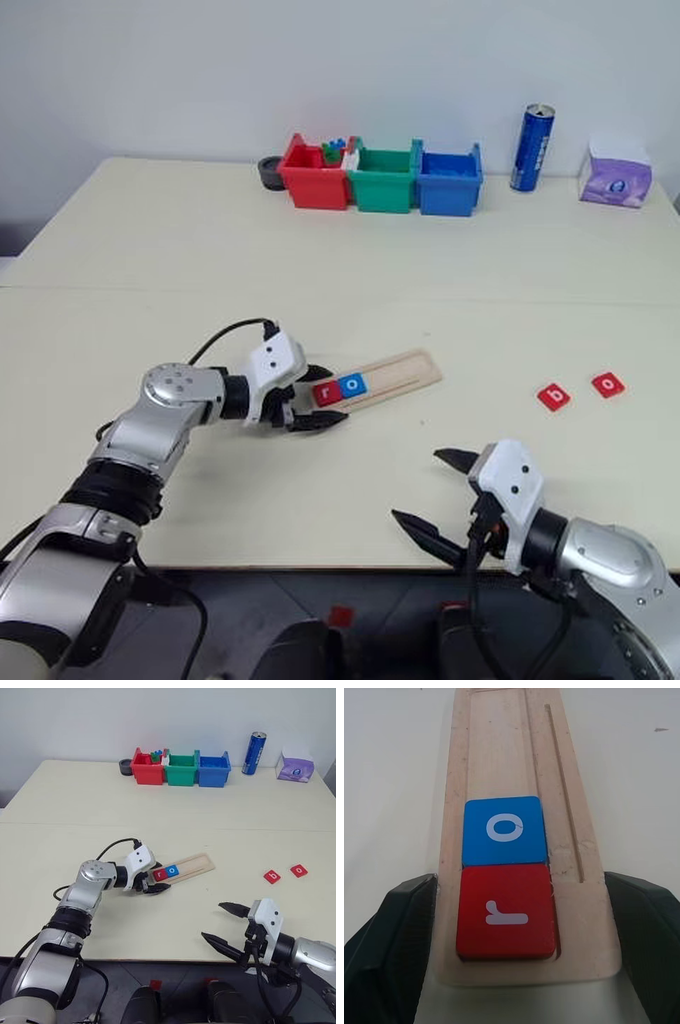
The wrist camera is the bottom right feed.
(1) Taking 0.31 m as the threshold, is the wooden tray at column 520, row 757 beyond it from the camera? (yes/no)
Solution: no
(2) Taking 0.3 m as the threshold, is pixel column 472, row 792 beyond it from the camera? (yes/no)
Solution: no
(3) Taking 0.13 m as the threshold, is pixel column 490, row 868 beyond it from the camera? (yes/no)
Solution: no
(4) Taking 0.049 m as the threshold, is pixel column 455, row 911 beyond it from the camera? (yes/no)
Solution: yes
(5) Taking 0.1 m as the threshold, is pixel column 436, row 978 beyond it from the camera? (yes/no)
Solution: no
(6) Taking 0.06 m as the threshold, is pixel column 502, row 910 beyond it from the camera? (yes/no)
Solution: yes
